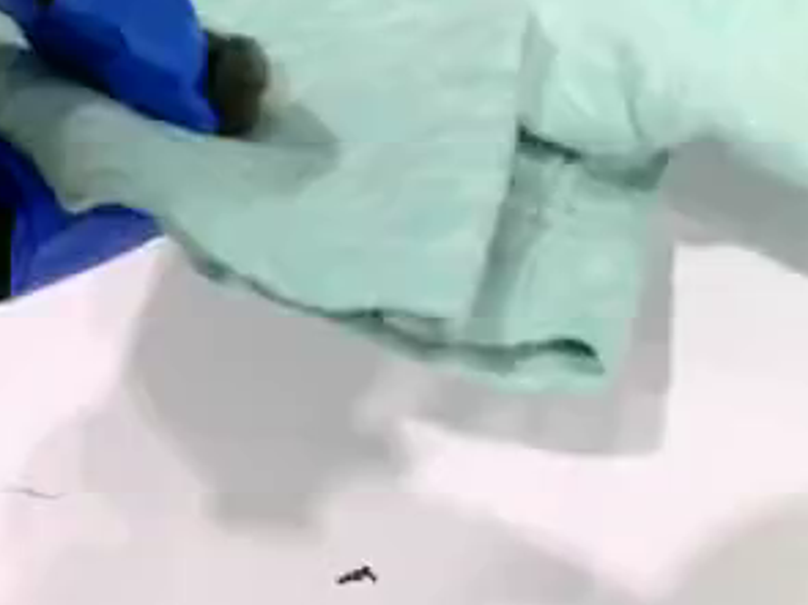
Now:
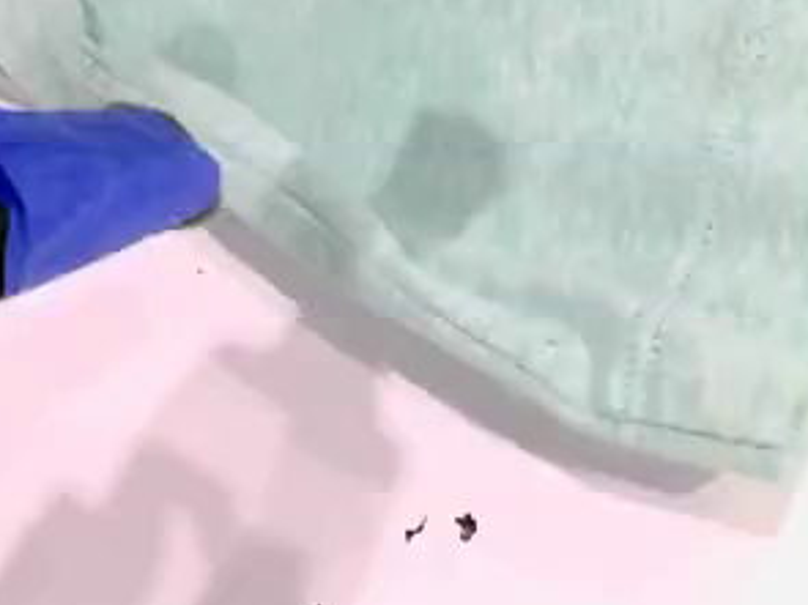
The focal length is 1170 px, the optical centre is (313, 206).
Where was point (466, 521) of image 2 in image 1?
out of view
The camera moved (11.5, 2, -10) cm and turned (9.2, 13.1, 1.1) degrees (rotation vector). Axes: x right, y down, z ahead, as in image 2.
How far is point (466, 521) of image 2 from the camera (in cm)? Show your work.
In image 1: out of view, so can't triangulate
Depth ≈ 13.7 cm
